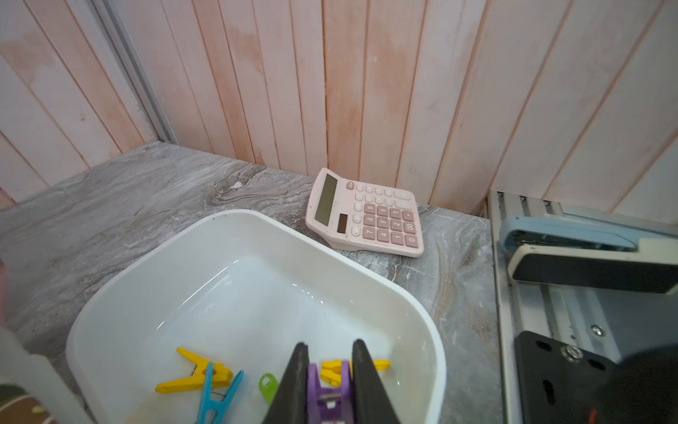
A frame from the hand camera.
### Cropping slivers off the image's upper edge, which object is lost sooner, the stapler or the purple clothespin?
The stapler.

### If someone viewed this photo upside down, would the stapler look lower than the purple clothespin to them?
Yes.

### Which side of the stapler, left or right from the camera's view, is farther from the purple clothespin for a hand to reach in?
Right.

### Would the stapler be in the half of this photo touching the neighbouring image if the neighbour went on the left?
No.

